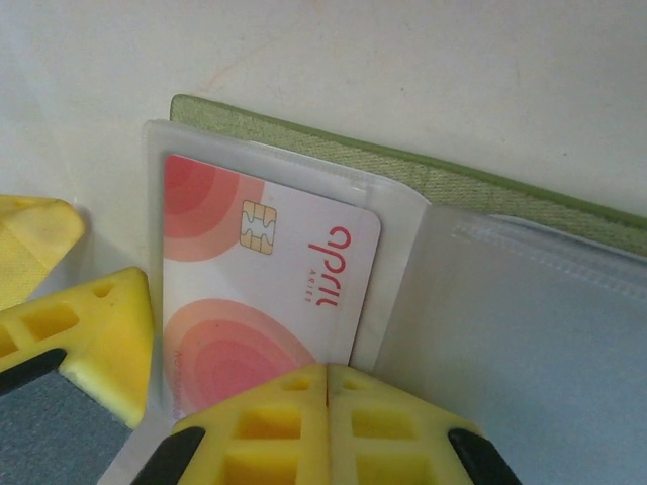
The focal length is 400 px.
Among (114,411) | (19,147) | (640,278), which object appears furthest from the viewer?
(19,147)

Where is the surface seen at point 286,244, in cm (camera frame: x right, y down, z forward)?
(-0.7, 0.0, 8.5)

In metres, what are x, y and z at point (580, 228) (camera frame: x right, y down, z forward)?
(0.044, -0.002, 0.067)

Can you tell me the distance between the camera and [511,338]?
7.4cm

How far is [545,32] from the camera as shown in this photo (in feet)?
0.208

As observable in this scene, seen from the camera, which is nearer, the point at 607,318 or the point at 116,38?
the point at 607,318

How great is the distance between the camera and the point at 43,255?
140 mm

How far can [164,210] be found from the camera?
0.102 metres

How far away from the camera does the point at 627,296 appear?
0.063 m

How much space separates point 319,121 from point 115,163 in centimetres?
8.5

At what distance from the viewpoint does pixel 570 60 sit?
63mm

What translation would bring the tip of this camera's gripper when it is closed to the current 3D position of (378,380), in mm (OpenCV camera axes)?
(11, -5, -10)

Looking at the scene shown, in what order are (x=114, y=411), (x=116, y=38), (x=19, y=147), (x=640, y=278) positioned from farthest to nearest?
(x=19, y=147), (x=116, y=38), (x=114, y=411), (x=640, y=278)

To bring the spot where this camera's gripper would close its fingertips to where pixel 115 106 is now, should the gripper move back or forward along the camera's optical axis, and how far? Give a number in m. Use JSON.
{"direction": "forward", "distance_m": 0.035}

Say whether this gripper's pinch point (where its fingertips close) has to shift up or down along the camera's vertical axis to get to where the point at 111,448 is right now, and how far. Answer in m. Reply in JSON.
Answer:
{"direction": "down", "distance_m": 0.017}

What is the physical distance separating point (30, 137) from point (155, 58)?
0.300 ft

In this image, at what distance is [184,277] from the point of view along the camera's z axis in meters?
0.105

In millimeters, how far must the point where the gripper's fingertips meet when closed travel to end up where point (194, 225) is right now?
50

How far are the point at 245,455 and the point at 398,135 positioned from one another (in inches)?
2.51

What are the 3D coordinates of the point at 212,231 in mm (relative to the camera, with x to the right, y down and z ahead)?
(-26, -3, 94)

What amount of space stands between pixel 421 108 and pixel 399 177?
1.4 centimetres

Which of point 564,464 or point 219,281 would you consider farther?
point 219,281

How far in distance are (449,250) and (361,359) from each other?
31 millimetres

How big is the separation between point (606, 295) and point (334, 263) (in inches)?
1.87

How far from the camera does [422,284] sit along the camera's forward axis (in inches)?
3.15

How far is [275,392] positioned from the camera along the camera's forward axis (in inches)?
3.01
